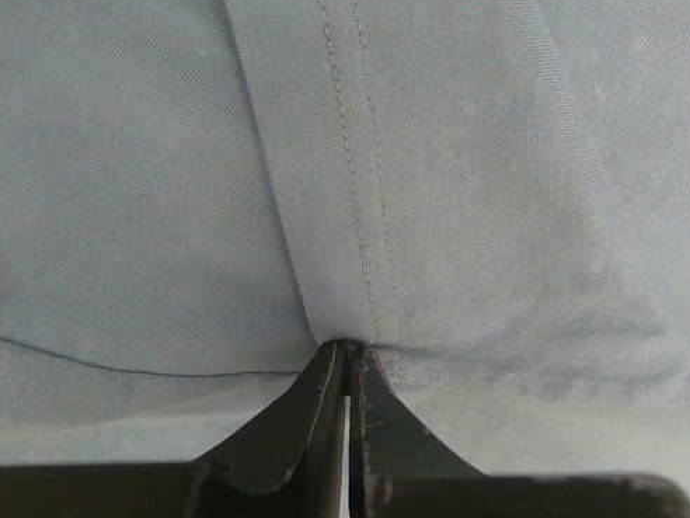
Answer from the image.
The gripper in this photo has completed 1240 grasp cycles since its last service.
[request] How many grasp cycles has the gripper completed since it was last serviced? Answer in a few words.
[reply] 1240 grasp cycles
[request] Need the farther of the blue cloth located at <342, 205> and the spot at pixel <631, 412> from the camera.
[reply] spot at pixel <631, 412>
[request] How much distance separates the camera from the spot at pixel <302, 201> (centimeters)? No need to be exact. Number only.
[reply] 13
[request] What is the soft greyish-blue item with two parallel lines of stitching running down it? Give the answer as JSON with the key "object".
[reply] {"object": "cloth"}
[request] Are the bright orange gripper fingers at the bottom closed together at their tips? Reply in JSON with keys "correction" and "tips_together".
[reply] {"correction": "The gripper fingers are black or dark grey, not bright orange.", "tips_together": true}
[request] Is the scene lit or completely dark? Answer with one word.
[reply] Lit
